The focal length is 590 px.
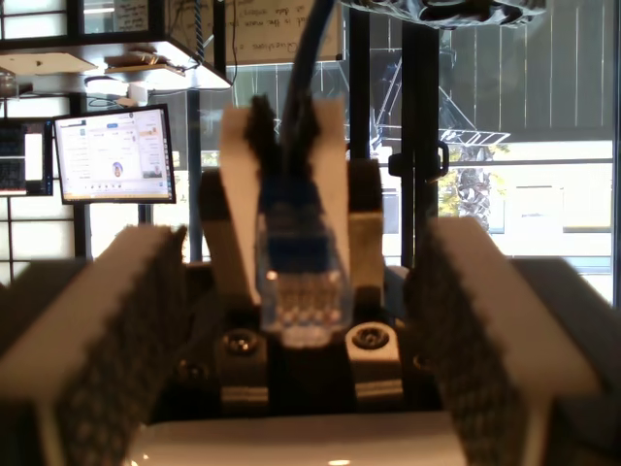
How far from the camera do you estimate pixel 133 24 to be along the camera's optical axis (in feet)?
5.70

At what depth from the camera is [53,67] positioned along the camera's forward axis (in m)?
1.90

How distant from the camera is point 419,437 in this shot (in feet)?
0.34

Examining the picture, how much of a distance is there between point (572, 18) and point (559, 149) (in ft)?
1.94

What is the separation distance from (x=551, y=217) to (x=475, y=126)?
1.869 ft

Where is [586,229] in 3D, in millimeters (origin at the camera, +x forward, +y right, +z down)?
(2846, 1329, -35)

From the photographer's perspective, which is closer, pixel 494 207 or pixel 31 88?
pixel 31 88

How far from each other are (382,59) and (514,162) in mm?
821

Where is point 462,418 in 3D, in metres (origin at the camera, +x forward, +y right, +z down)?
(0.080, 0.021, 0.024)

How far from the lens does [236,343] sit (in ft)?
0.38

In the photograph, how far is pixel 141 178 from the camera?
6.901 ft

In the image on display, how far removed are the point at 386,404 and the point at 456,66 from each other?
116.19 inches

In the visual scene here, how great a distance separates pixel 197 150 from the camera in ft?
9.03

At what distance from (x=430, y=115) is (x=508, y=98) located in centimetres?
59.3

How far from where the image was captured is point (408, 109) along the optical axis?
2.46 meters

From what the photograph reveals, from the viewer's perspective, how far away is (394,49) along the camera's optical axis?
2601 millimetres

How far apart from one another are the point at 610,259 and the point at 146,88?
223.8 centimetres

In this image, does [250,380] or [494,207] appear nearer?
[250,380]

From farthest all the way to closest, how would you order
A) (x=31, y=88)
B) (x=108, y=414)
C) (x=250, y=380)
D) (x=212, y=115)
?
(x=212, y=115) > (x=31, y=88) > (x=250, y=380) > (x=108, y=414)

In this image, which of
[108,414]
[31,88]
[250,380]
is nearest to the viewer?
[108,414]

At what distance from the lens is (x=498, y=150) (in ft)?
9.40

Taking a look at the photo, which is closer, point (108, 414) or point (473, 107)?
point (108, 414)

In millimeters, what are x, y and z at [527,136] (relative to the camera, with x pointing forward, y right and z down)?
(2814, 1037, -475)
